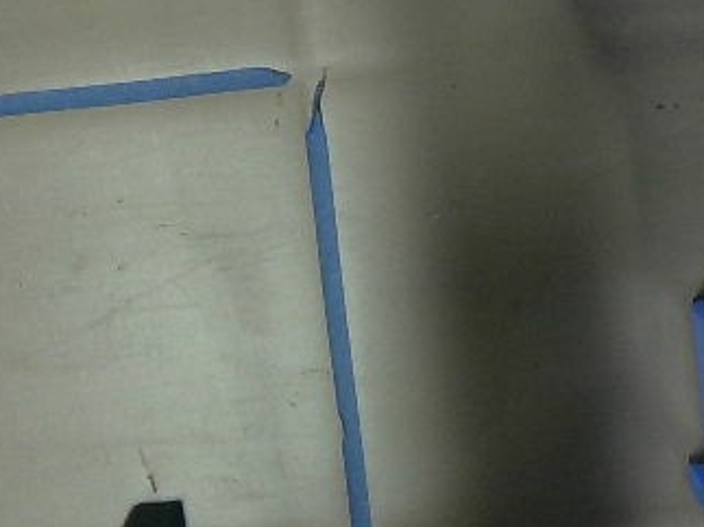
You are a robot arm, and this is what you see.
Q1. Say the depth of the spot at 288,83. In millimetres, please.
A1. 470 millimetres

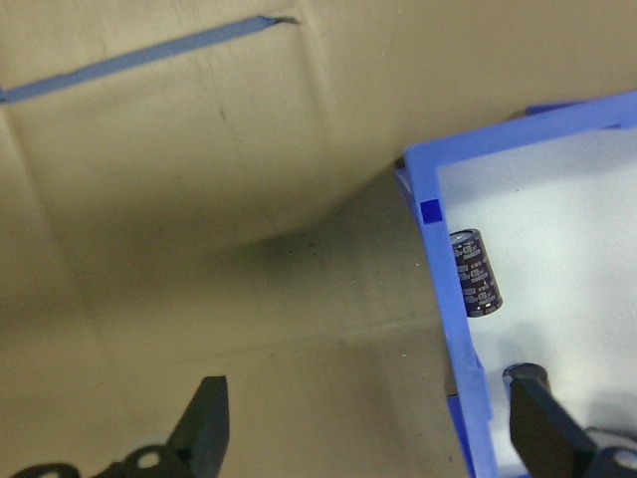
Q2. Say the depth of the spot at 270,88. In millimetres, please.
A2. 330 millimetres

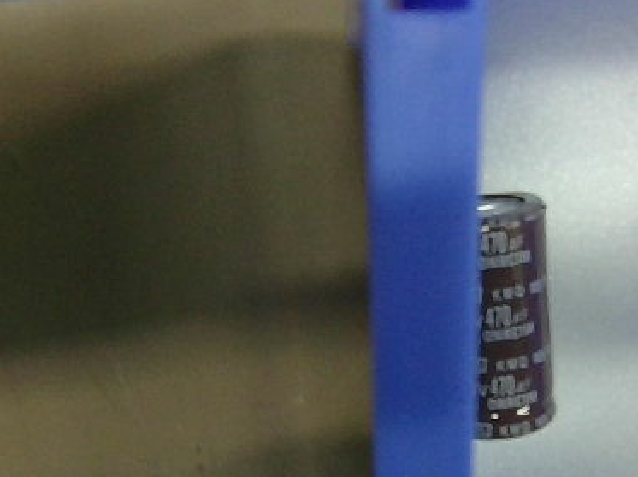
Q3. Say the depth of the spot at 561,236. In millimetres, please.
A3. 190 millimetres

